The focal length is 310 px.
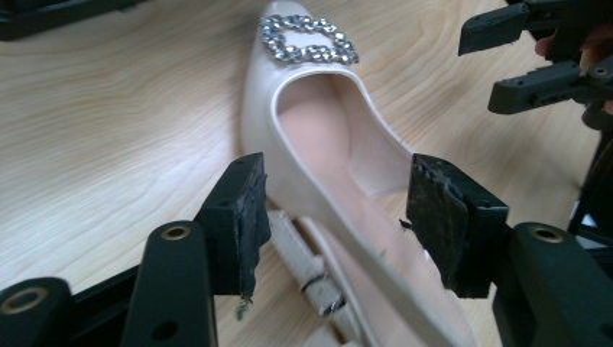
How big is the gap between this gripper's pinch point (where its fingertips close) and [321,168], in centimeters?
9.0

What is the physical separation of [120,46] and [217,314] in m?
0.16

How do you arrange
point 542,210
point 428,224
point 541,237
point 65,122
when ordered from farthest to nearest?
point 542,210 > point 65,122 > point 428,224 > point 541,237

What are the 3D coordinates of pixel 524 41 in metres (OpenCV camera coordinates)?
(0.285, -0.174, 0.407)

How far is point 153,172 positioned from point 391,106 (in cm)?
18.5

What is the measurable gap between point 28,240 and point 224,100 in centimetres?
11.8

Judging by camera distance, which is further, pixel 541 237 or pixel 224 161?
pixel 224 161

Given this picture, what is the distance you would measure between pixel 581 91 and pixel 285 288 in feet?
0.63

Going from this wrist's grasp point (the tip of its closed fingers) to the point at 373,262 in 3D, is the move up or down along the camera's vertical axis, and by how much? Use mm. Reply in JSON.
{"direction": "down", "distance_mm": 29}

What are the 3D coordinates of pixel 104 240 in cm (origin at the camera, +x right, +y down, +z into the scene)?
(-9.4, 3.1, 14.5)

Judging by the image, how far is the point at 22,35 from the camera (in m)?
0.16

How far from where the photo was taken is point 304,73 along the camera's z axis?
0.556 feet

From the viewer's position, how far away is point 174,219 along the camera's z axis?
0.16m

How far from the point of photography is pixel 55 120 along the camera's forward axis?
0.15 m

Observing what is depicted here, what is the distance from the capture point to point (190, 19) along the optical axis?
202 millimetres

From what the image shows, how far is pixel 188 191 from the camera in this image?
168mm

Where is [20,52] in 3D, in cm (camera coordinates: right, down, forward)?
(-14.2, -6.0, 15.5)

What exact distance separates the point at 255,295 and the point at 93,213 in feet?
0.29

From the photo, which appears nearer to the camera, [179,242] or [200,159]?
[179,242]

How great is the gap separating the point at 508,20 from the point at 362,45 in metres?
0.11

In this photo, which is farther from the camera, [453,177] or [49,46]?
[49,46]

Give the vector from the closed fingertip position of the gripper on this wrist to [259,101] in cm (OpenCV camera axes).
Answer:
(-3.5, -4.6, 5.7)

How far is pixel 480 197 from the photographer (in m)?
0.07

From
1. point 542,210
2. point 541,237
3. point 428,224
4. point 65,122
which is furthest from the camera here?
point 542,210

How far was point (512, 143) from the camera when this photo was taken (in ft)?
1.05

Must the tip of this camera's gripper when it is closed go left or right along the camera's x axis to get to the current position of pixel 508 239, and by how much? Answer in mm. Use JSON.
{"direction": "right", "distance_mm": 35}

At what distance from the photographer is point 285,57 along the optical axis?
0.17 metres
